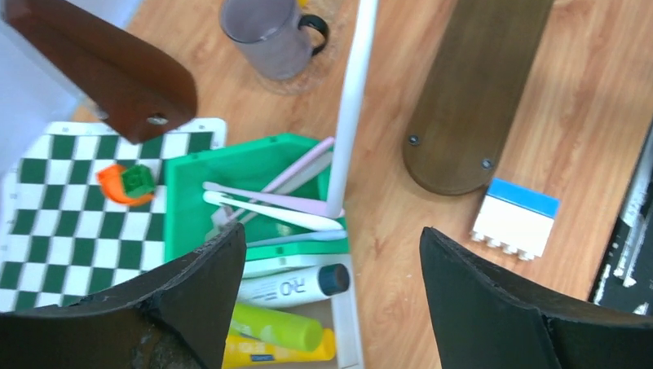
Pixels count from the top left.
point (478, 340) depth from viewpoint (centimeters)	8.7
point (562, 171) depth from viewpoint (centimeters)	36.1
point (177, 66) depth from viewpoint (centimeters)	47.2
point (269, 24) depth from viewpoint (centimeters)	45.3
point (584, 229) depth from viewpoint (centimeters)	34.2
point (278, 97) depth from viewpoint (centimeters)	46.5
